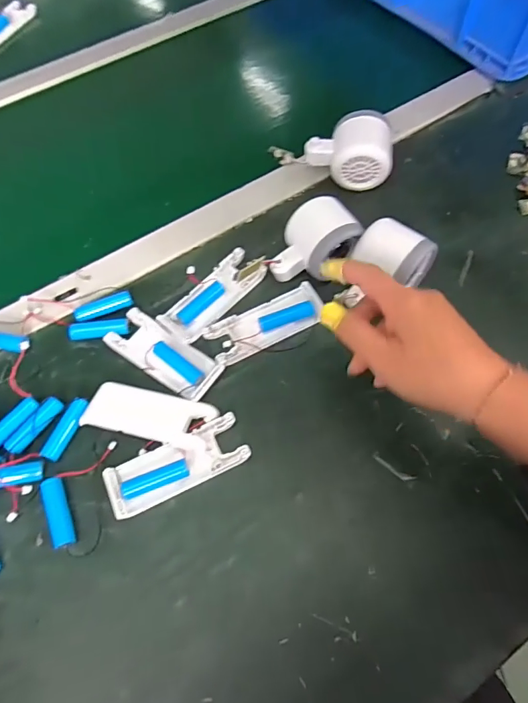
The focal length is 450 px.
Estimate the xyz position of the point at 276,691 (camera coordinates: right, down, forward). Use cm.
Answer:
(0.8, 21.4, 28.2)

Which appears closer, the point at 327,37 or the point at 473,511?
the point at 473,511

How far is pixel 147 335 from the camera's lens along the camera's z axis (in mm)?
397

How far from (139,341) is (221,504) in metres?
0.157

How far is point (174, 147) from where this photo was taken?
0.832 meters

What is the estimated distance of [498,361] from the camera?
269mm

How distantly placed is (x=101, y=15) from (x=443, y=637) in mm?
1194

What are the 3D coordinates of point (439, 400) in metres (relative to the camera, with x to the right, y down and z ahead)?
(0.106, 0.030, 0.271)

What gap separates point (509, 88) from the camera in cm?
52.4

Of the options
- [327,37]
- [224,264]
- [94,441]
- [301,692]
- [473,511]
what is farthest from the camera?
[327,37]

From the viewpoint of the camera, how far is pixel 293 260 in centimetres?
39.8

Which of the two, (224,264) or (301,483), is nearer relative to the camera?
(301,483)

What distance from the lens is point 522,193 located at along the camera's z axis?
0.453 m

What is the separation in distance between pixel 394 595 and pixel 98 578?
205 mm

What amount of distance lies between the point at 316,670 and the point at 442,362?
210mm

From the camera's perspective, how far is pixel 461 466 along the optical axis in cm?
33.9

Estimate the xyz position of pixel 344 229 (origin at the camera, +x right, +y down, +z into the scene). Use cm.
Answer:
(6.8, -10.4, 38.3)

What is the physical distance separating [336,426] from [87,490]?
19.9cm

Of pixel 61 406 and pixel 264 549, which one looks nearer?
pixel 264 549

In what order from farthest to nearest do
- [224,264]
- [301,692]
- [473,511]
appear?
[224,264]
[473,511]
[301,692]

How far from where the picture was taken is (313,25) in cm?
70.9

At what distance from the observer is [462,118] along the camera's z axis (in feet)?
1.653

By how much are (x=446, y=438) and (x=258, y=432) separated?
14.7cm
